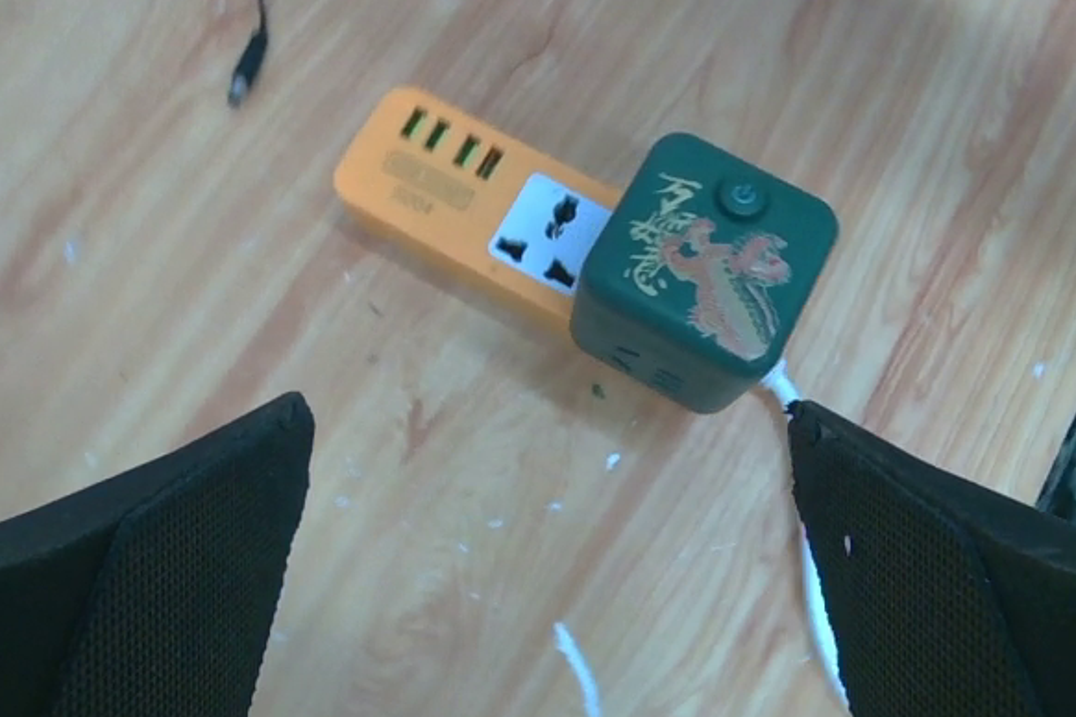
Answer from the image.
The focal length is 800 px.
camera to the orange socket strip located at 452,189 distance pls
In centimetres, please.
27.8 cm.

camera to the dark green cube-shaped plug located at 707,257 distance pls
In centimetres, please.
21.0 cm.

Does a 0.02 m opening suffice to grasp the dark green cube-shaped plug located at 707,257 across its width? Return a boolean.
False

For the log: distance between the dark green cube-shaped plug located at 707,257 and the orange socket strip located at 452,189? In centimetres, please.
10.5 cm.

